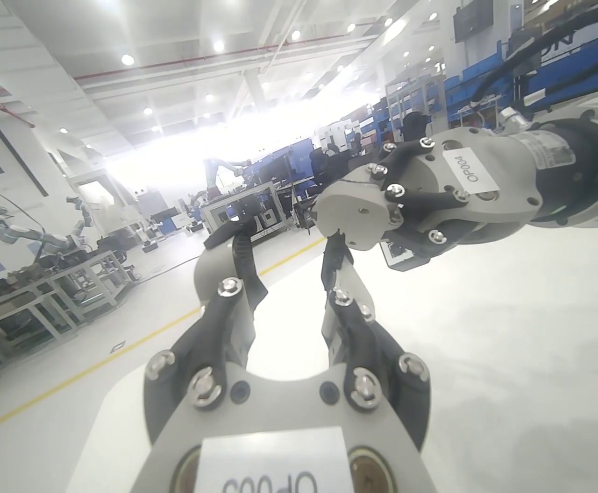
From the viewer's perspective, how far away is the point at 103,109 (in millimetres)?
5313

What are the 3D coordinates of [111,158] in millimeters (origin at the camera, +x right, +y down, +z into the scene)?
(-5149, -2545, 6078)

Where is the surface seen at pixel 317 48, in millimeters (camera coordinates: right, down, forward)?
(898, -5806, 6149)

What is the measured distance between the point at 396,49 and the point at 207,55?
16.957 ft

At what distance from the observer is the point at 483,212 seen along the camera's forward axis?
0.143 metres

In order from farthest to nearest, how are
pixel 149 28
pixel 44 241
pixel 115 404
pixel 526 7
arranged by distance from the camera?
1. pixel 526 7
2. pixel 149 28
3. pixel 44 241
4. pixel 115 404

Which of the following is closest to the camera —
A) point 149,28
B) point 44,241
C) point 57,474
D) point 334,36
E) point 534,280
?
point 534,280

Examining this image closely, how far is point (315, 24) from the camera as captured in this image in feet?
17.616

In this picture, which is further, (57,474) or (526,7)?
(526,7)

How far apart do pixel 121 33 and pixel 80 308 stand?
4.874 m

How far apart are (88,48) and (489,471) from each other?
6.491 metres

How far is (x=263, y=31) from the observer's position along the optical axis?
5.024 metres

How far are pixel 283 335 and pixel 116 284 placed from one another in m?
4.525

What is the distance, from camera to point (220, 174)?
397.2 centimetres

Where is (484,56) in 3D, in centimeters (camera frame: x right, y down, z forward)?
(446.5, -426.7, 470.4)

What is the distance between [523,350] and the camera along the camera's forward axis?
0.252 metres

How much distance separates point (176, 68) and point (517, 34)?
24.757 feet

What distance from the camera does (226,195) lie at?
3568mm

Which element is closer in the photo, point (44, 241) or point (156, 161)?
point (44, 241)

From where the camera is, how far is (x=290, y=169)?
3.458 meters

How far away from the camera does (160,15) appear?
3.756 m

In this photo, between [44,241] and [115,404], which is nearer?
[115,404]

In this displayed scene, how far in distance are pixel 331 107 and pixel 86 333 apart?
26.390ft
